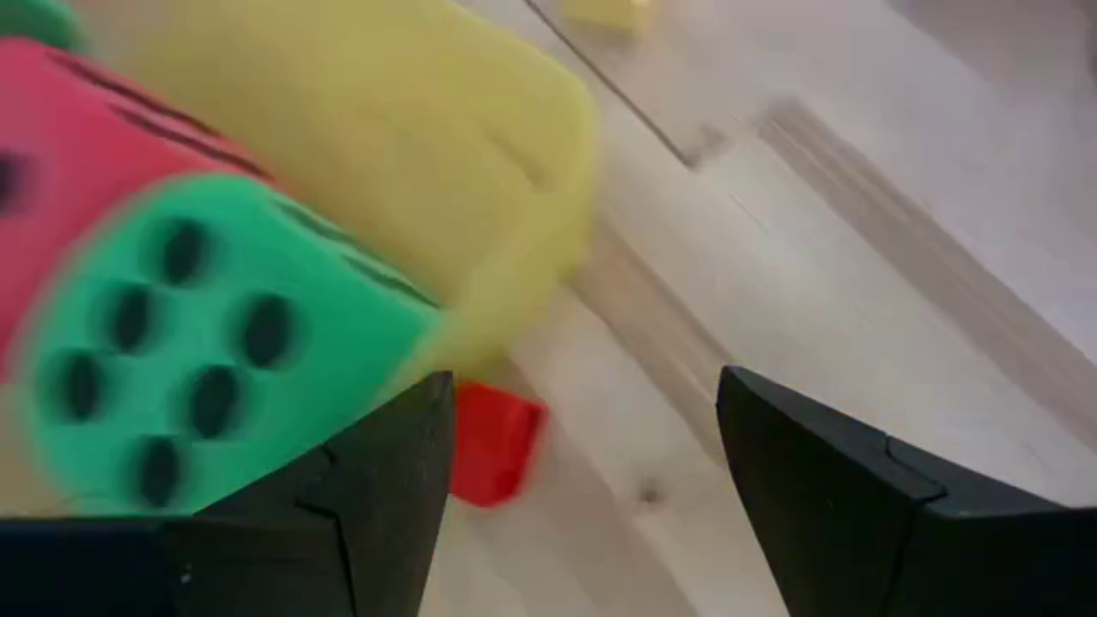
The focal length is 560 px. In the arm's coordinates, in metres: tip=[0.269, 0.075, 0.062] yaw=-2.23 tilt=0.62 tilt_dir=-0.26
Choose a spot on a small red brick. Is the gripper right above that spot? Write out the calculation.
Small red brick: pixel (494, 444)
Where the gripper would land: (642, 409)
Offset right in the picture ≈ -0.038 m
Offset up in the picture ≈ -0.009 m
Picture right, in the arm's axes = (cos(yaw), sin(yaw)) = (cos(-2.23), sin(-2.23)) = (-0.612, -0.790)
Picture up, in the arm's axes = (-sin(yaw), cos(yaw)) = (0.790, -0.612)
Move = offset right × picture right + offset up × picture up = -0.038 × (-0.612, -0.790) + (-0.009) × (0.790, -0.612) = (0.016, 0.036) m
Target = tip + move = (0.269, 0.075) + (0.016, 0.036) = (0.285, 0.111) m
Distance to move = √(0.016² + 0.036²) = 0.039 m
Lined up (within 0.02 m)? 0.039 ≥ 0.02, so no
